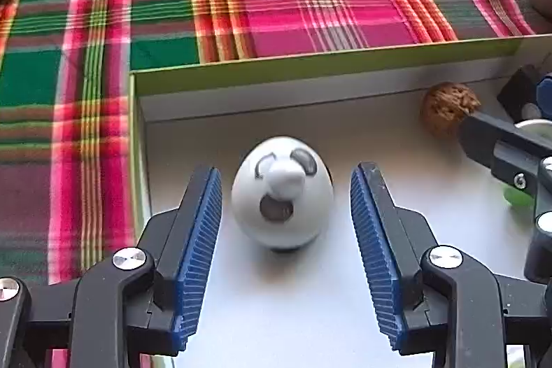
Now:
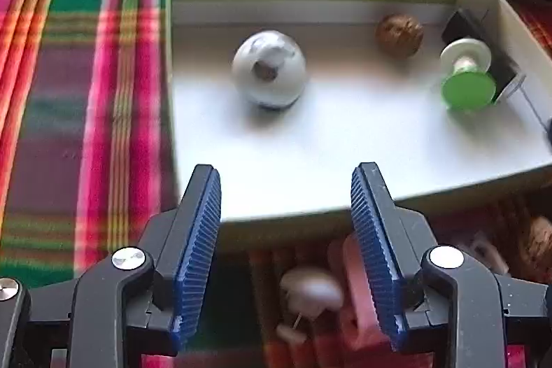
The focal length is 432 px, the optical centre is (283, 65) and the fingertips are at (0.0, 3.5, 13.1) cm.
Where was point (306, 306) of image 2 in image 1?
out of view
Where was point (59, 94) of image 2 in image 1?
[12, 234]
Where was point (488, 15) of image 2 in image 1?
[549, 59]
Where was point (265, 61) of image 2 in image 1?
[276, 193]
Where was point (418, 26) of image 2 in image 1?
[475, 101]
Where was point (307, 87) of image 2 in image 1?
[332, 211]
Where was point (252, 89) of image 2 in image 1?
[260, 232]
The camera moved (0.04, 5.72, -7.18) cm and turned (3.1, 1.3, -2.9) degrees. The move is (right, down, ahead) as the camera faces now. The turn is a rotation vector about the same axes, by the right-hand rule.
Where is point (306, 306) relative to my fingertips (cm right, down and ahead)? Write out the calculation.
In image 1: out of view, so can't triangulate
Depth by eye: about 14.5 cm
Right of the camera: about 0.9 cm
Down from the camera: about 9.1 cm
From the fingertips = (right, down, depth) - fingertips = (0.9, 9.1, 14.5) - (0.0, 3.5, 13.1) = (0.9, 5.6, 1.4) cm
Would the fingertips close on that exact spot? no
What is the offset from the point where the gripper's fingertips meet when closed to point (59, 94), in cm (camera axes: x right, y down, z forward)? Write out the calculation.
In image 1: (12, 234)
Lens distortion: too large to triangulate
Depth by eye: about 20.9 cm
Right of the camera: about -12.0 cm
Down from the camera: about 1.5 cm
From the fingertips = (right, down, depth) - fingertips = (-12.0, 1.5, 20.9) - (0.0, 3.5, 13.1) = (-12.0, -2.0, 7.8) cm
Would the fingertips close on that exact spot? no
